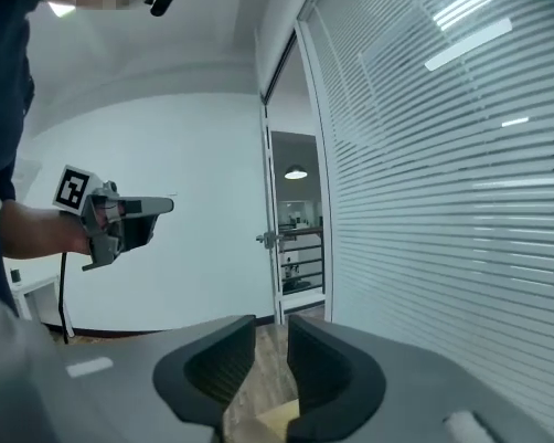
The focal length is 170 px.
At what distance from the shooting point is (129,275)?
1215 mm

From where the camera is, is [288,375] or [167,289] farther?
[167,289]

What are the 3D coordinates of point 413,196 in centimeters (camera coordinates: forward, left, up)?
(37.5, -36.3, 7.3)

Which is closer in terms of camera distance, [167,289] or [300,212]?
[167,289]

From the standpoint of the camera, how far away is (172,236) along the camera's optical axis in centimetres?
136.4

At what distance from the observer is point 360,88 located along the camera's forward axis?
0.479m

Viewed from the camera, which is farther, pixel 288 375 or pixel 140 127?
pixel 140 127

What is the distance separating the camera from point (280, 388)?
0.811m

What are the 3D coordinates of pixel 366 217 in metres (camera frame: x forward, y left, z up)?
(0.535, -0.308, 0.018)

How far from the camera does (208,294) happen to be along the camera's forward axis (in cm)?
144.2

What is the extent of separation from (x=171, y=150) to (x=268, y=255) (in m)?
1.386

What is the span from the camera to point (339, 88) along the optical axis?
0.572 metres

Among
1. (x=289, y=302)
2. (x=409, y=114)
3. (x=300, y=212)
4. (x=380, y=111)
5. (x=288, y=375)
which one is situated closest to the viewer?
(x=409, y=114)

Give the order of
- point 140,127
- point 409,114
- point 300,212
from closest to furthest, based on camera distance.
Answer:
point 409,114 < point 140,127 < point 300,212

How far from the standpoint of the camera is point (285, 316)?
1.726 meters

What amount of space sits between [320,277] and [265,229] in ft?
3.736

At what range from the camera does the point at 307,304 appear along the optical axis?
184.7 centimetres

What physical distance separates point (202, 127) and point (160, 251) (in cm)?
124.3

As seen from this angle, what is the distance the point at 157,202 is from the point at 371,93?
673 millimetres

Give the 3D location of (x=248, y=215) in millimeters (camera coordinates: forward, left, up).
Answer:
(1573, 268, 54)

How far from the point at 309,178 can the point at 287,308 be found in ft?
8.353

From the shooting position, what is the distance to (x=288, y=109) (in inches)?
73.53

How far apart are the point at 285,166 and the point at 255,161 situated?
174.7 centimetres
